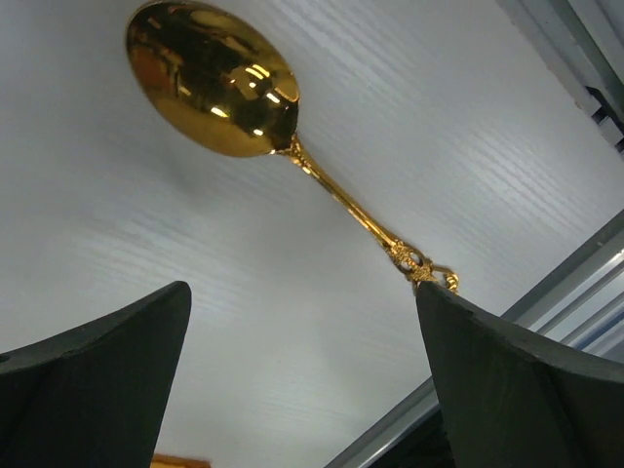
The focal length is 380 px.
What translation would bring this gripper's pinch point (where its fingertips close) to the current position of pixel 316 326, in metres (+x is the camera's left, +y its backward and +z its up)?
(-0.006, -0.070, -0.031)

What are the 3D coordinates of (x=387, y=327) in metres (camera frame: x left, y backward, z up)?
(-0.046, -0.232, -0.055)

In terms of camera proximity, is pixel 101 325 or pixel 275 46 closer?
pixel 101 325

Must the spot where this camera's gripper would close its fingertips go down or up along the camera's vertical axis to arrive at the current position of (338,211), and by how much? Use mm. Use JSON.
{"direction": "up", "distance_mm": 32}

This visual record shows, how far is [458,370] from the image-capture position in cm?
11.0

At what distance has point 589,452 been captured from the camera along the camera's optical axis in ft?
0.206

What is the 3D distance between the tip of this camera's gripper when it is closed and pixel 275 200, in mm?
44

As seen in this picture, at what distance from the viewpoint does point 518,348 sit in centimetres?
8.5

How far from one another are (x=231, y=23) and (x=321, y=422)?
0.257m

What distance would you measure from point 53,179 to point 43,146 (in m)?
0.013

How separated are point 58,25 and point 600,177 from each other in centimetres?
25.2

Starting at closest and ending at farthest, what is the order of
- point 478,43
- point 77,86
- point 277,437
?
point 77,86 < point 478,43 < point 277,437

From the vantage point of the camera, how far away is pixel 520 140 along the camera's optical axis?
17.9 centimetres

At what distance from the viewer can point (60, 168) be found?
5.69 inches

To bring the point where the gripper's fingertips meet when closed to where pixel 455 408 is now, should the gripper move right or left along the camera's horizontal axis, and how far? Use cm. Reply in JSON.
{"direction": "right", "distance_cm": 4.7}

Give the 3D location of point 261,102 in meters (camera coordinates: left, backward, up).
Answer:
(0.016, -0.125, 0.044)

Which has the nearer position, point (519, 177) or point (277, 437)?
point (519, 177)

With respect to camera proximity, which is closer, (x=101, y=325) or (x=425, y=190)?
(x=101, y=325)

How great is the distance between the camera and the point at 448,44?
14.9cm

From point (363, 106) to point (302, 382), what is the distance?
0.174 meters

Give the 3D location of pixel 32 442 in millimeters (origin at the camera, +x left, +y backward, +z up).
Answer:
(48, -65, -35)

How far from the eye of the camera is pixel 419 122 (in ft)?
0.538

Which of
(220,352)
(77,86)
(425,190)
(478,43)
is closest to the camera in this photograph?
(77,86)

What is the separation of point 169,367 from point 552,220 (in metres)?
0.208

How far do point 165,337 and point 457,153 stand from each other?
0.476 feet

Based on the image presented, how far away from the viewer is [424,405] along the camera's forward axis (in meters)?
0.293

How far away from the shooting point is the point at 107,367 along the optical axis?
0.088 m
